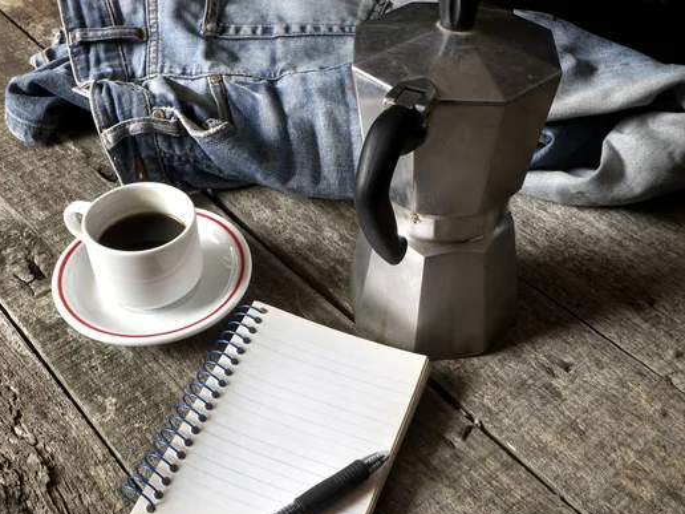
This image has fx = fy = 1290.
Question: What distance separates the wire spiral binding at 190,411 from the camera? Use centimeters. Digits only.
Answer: 73.8

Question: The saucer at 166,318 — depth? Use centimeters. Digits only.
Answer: 78.5

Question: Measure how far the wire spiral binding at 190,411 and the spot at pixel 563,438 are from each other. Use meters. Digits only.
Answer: 0.213

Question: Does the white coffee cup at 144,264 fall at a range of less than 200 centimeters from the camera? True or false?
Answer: true

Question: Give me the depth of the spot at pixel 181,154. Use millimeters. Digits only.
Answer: 876

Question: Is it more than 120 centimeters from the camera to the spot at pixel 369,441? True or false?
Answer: false

